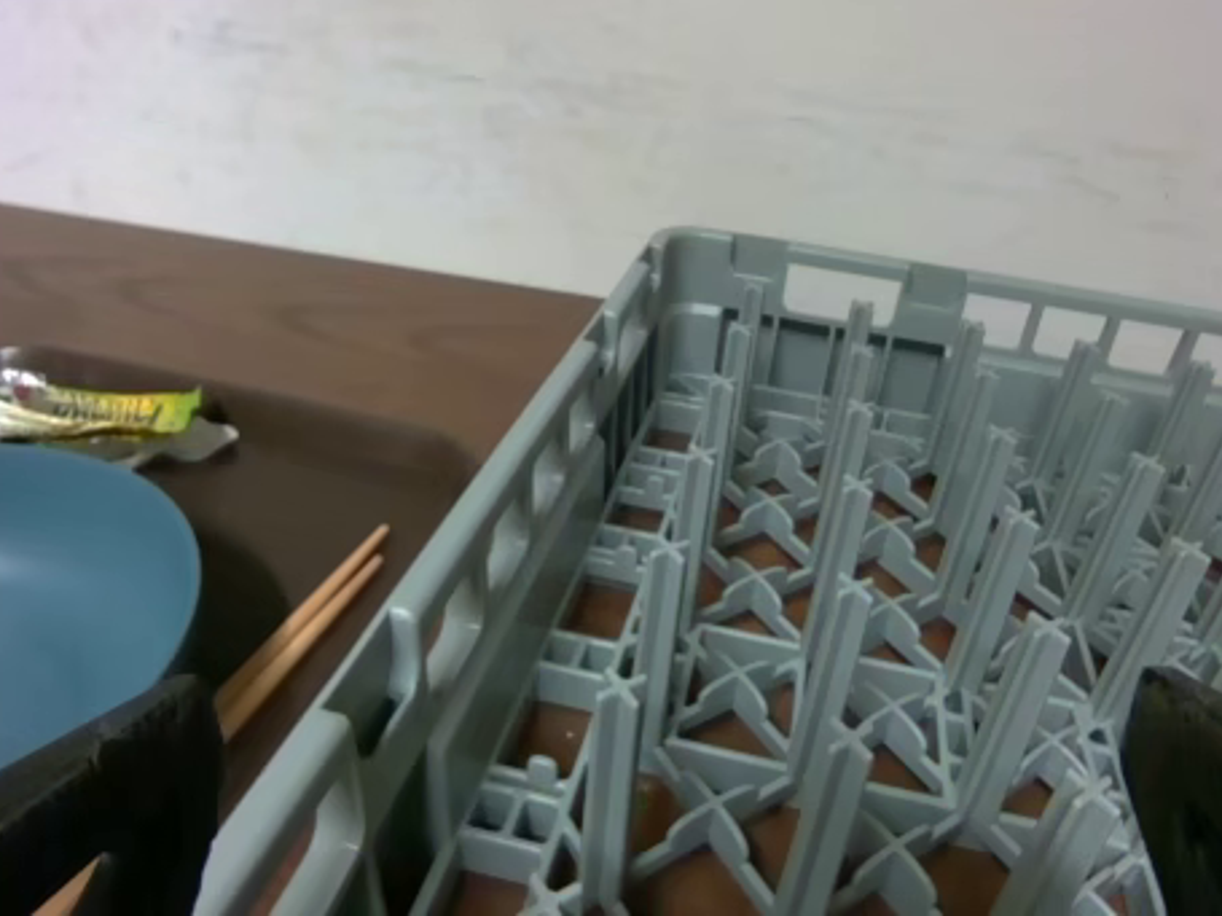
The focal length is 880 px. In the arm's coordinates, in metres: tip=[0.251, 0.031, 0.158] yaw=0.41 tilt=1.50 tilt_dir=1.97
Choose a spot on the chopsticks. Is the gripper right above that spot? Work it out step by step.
Chopsticks: pixel (304, 632)
Spot straight below the gripper: below the image
Offset right in the image ≈ -0.129 m
Offset up in the image ≈ 0.176 m
Image right, in the arm's axes = (cos(yaw), sin(yaw)) = (cos(0.41), sin(0.41)) = (0.917, 0.399)
Image up, in the arm's axes = (-sin(yaw), cos(yaw)) = (-0.399, 0.917)
Move = offset right * image right + offset up * image up = -0.129 * (0.917, 0.399) + 0.176 * (-0.399, 0.917) = (-0.189, 0.110) m
Goal = tip + move = (0.251, 0.031) + (-0.189, 0.110) = (0.062, 0.141) m
Length of the move = sqrt((-0.189)^2 + 0.110^2) = 0.219 m
Lined up (within 0.02 m)? 0.219 >= 0.02, so no
